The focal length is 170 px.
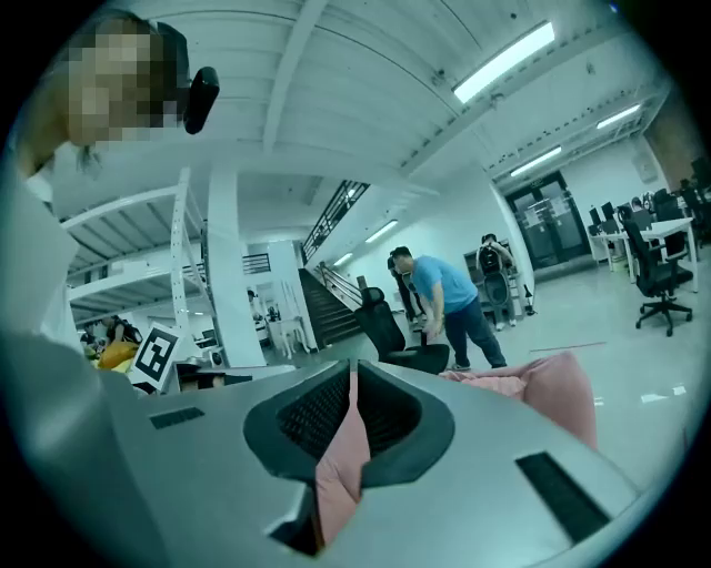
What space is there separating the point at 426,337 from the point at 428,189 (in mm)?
2674

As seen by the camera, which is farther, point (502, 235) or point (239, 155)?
point (502, 235)

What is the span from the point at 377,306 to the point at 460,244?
7.717 ft

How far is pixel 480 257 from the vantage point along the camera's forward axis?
200.5cm

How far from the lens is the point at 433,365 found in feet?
3.476

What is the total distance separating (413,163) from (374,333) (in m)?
2.438

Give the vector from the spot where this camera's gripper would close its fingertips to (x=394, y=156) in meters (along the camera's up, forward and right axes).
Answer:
(1.886, 2.002, 0.598)

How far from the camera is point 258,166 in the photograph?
1.513 m

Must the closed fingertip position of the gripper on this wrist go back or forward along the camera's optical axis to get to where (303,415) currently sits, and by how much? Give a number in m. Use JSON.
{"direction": "back", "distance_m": 0.042}

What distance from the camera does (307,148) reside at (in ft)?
5.628

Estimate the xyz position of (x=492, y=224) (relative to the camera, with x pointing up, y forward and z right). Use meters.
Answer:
(0.950, 2.277, 2.319)

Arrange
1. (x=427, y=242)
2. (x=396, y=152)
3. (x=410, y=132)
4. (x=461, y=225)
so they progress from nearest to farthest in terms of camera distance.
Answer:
(x=410, y=132)
(x=396, y=152)
(x=461, y=225)
(x=427, y=242)

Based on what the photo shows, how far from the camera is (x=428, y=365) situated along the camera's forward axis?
105.5cm

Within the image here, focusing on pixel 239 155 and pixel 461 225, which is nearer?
pixel 239 155

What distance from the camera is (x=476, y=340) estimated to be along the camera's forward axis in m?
1.249

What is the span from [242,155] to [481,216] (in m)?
3.585

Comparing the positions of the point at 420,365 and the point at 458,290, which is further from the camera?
the point at 458,290

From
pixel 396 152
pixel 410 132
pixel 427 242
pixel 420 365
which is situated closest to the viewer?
pixel 420 365

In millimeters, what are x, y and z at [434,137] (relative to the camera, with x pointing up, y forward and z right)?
(1976, 1743, 1096)

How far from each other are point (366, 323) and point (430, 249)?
258.3 centimetres

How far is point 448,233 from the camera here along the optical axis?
2934mm

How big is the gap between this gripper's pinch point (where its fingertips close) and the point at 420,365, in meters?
1.186

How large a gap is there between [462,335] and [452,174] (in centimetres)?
287.6

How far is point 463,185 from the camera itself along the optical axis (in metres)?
2.483

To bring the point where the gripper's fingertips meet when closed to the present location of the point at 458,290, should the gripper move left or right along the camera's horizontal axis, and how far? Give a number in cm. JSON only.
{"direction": "right", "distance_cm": 88.7}

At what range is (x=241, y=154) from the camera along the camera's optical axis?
137.8 cm

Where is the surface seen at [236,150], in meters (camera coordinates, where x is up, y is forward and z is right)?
(1.429, 1.319, -1.296)
